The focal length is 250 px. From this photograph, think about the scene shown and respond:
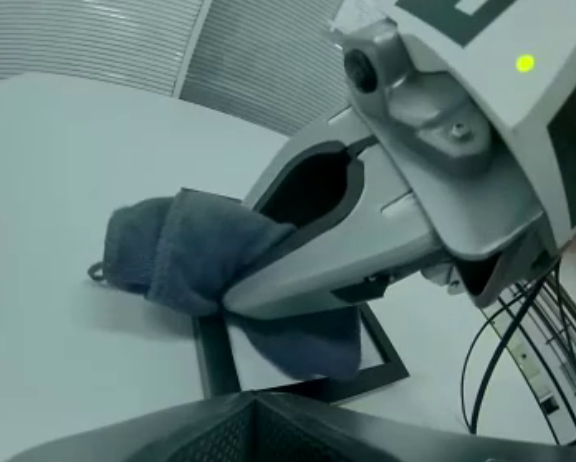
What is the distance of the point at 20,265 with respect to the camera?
0.290ft

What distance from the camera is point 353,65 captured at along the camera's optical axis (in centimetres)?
11.6

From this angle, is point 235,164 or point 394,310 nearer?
point 394,310

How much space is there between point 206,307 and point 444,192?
11.5 centimetres

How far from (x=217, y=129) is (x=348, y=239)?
0.450 metres

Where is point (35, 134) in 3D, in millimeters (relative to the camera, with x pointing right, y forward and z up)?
(-267, 191, 121)

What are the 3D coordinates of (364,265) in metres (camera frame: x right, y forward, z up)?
(0.031, 0.098, -0.013)

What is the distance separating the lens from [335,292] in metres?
0.107

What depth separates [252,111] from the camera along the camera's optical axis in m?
1.224

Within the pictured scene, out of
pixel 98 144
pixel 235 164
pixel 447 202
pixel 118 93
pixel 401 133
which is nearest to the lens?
pixel 447 202

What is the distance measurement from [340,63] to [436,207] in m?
1.446

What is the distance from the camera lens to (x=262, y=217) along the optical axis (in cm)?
12.8

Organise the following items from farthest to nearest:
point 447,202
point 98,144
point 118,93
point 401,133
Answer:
point 118,93 → point 98,144 → point 401,133 → point 447,202

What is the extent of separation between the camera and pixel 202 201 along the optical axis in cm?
11.8

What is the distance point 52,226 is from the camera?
0.119 metres

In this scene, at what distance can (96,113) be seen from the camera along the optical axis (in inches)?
12.00

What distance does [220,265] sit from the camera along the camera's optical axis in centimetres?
11.8

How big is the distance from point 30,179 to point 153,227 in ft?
0.521

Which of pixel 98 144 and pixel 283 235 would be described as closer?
pixel 283 235

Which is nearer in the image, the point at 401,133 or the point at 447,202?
the point at 447,202

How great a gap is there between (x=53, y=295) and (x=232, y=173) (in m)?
0.256

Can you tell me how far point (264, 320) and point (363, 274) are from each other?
59mm

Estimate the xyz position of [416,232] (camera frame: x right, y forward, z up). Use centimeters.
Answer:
(4.7, 8.9, 0.0)
